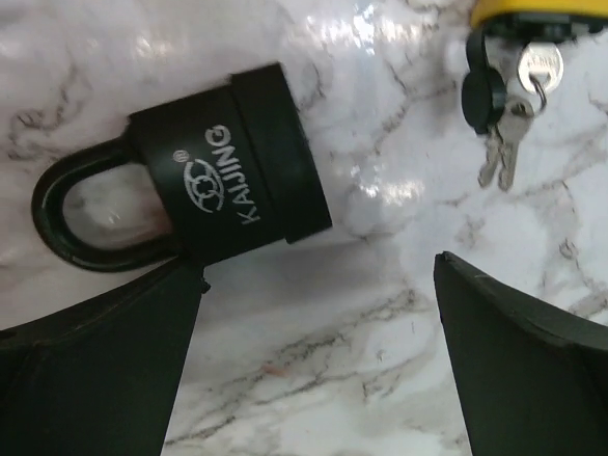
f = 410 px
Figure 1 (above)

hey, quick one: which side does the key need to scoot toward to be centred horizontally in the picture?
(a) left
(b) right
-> a
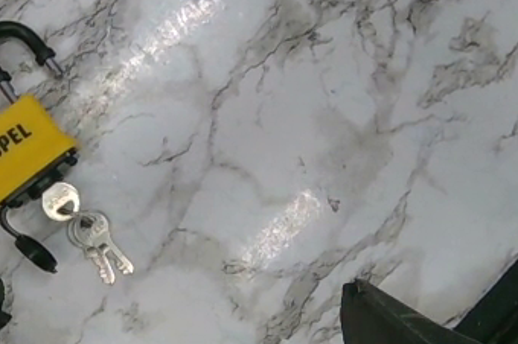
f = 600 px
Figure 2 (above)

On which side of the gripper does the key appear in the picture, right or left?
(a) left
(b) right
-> a
